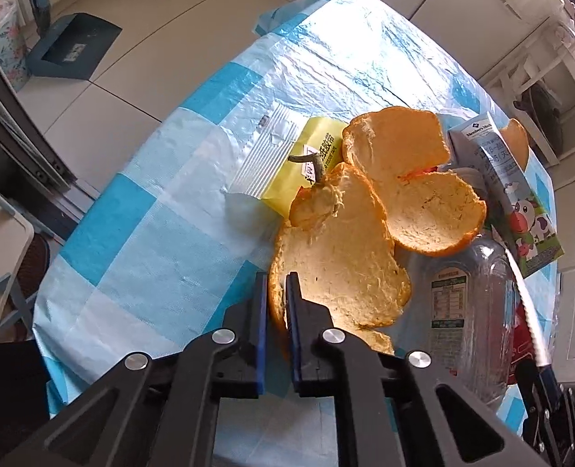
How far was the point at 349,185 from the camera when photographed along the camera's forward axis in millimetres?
141

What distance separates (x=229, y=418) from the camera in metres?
0.119

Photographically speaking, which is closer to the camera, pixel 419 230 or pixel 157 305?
pixel 157 305

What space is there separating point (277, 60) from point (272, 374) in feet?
0.692

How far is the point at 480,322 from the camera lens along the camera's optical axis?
5.02 inches

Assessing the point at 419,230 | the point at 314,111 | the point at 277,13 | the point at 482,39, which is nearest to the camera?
the point at 419,230

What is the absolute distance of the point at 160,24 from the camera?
0.640m

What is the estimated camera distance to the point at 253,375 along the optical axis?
0.232ft

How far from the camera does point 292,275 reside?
11.7 centimetres

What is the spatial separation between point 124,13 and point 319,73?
0.930 meters

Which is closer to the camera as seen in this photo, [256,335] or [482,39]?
[256,335]

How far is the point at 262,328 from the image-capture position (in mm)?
88

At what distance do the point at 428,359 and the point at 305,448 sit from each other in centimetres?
10.9

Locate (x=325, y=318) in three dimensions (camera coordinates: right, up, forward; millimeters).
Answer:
(13, -30, 95)

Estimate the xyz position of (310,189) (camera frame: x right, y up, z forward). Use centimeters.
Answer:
(1.1, 2.1, 13.5)

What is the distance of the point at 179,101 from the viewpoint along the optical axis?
0.610m

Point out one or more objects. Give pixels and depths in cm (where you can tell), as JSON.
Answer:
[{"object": "clear plastic bottle", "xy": [470, 301]}, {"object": "yellow wrapper", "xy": [287, 186], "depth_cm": 14.8}, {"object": "large orange peel", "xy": [342, 260], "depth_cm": 14.1}]

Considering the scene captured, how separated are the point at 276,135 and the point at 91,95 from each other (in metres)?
0.682
